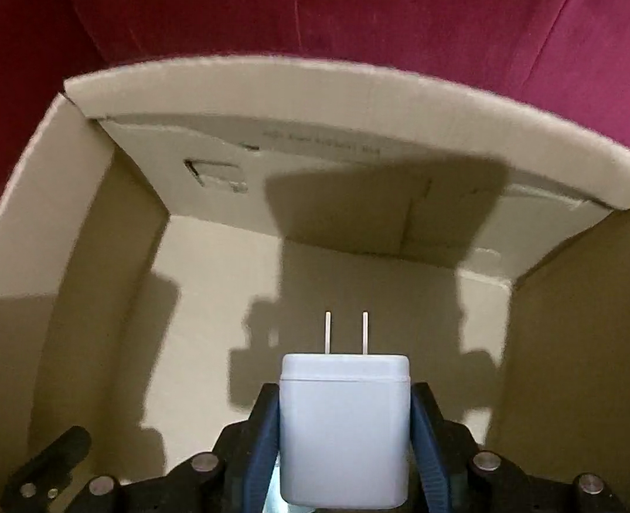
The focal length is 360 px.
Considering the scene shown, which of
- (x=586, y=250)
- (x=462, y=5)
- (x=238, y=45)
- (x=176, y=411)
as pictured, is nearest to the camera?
(x=586, y=250)

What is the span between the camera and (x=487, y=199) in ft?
0.381

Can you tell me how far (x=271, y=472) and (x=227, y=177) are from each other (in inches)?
4.80

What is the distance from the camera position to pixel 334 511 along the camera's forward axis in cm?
14.5

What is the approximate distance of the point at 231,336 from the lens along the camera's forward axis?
184 millimetres

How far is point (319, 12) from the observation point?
24.4 centimetres

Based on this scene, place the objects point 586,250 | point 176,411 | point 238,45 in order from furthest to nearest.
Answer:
point 238,45 → point 176,411 → point 586,250

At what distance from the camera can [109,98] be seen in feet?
0.373

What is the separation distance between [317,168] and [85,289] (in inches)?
4.70

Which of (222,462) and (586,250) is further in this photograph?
(586,250)

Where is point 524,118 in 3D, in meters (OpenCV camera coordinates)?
(0.054, -0.038, 0.079)

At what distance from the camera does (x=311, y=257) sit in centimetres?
19.5

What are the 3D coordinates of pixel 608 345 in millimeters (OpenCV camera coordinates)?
(91, 25, 82)

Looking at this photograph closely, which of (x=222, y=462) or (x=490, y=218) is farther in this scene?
(x=490, y=218)

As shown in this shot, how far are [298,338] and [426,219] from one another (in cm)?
8.6

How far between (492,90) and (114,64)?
414 mm

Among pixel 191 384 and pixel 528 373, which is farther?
pixel 191 384

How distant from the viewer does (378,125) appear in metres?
0.100

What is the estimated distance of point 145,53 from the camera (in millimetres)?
325

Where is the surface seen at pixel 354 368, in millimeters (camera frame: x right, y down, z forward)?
(12, 33, 104)

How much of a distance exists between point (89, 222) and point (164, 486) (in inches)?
4.82

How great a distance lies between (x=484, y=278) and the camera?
17.8cm

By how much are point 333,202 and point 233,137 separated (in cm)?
5.1
